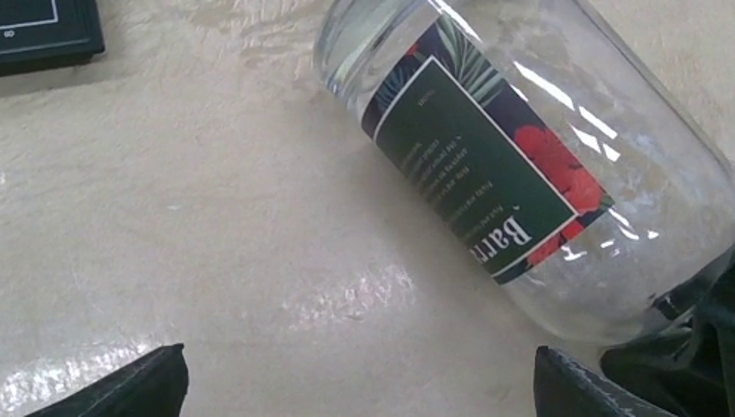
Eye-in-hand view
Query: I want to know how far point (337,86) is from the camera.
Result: Roughly 23.1 cm.
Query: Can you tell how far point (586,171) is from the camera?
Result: Roughly 20.6 cm.
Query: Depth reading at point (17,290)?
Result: Roughly 24.7 cm.
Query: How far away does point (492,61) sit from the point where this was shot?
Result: Roughly 20.7 cm.
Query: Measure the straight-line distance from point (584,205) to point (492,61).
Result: Roughly 5.5 cm.
